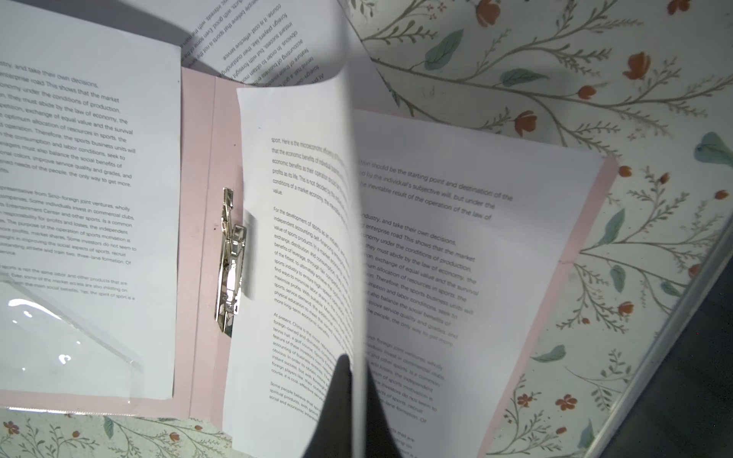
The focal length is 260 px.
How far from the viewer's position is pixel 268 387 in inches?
8.70

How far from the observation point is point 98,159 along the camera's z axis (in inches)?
7.87

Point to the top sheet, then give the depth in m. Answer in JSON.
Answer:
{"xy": [302, 245], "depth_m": 0.180}

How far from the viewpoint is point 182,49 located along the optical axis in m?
0.19

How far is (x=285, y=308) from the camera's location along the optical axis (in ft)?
0.65

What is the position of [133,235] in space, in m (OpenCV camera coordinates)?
(-0.188, 0.010, 0.219)

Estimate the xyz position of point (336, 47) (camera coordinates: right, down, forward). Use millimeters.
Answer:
(-13, -117, 182)

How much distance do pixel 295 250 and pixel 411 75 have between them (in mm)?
144

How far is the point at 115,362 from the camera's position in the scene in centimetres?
25.3

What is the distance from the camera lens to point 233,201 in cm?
20.5

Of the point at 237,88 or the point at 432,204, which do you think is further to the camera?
the point at 237,88

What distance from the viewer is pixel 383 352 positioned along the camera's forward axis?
0.620 feet

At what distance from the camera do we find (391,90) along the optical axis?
18.6 centimetres

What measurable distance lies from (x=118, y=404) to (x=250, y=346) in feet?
0.59

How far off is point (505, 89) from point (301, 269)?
0.616 feet

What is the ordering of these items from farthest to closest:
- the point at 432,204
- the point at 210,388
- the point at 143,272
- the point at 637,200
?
the point at 210,388, the point at 143,272, the point at 637,200, the point at 432,204

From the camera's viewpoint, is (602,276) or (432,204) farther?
(602,276)

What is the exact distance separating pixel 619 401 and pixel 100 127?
47.8cm
